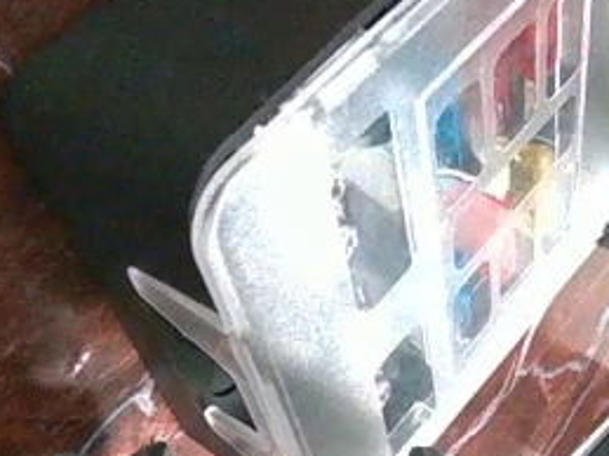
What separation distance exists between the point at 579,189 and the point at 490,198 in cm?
3.0

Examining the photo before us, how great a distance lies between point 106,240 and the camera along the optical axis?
0.109 metres

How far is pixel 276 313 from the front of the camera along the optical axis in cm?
10.4

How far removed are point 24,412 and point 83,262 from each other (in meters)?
0.024

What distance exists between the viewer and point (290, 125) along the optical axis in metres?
0.093

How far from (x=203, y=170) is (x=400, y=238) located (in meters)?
0.036

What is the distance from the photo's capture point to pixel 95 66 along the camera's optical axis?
103 millimetres

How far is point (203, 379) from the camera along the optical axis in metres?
0.131

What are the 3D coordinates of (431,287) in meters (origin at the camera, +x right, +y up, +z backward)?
(0.018, -0.009, -0.130)

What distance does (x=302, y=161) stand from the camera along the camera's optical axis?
9.7cm

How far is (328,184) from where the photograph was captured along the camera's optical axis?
10.2 centimetres

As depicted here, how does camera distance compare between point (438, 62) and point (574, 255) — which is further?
point (574, 255)

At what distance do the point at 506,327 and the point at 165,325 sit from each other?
63 millimetres

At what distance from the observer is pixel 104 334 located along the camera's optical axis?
5.39 inches

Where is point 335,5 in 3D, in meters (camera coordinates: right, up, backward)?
(0.003, 0.023, -0.101)

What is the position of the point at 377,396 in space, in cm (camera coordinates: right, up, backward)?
(1.0, -2.4, -13.0)

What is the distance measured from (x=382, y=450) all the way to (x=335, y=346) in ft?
0.098

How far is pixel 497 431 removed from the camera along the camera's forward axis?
1.009ft

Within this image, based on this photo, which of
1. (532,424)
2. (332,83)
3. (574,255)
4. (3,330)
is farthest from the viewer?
(532,424)

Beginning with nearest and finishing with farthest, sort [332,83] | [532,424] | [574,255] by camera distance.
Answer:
[332,83]
[574,255]
[532,424]

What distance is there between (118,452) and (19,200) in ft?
0.176

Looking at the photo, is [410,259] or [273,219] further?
[410,259]
